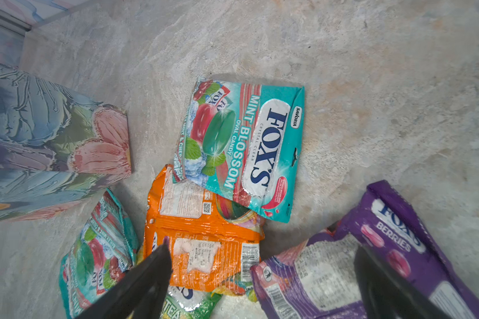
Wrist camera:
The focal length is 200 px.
<question>Scanning this photo from bottom to top, which of the teal packet at 237,155 or the orange packet at 212,230 do you reach last?</question>
<answer>the teal packet</answer>
<question>Sideways bump of the orange packet at 212,230 with the gripper: trailing edge is left or right, camera view?</question>
<answer>right</answer>
